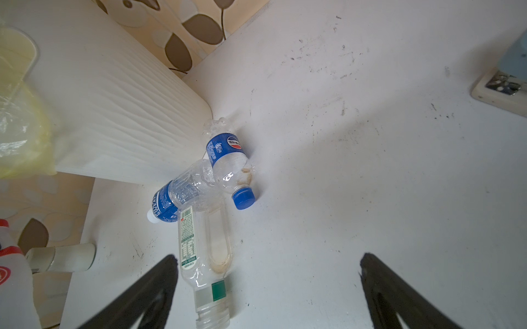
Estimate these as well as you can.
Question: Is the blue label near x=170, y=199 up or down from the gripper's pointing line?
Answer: Down.

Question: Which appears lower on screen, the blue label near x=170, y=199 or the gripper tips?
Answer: The gripper tips.

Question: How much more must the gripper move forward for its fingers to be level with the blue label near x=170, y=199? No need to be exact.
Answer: 0.19 m.

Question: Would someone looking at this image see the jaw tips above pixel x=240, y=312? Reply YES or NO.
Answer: YES.

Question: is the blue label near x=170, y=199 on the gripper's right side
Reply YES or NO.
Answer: NO.

